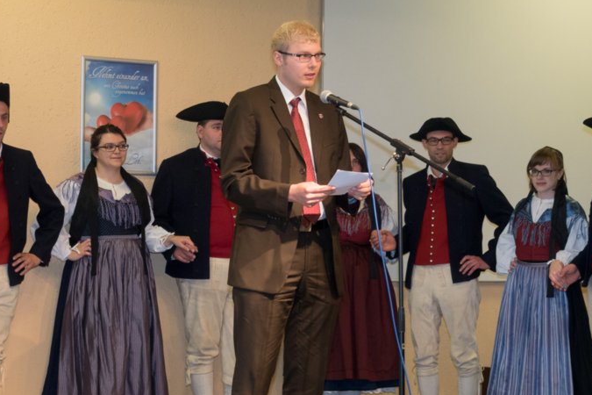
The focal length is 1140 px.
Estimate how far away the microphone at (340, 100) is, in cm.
348.9
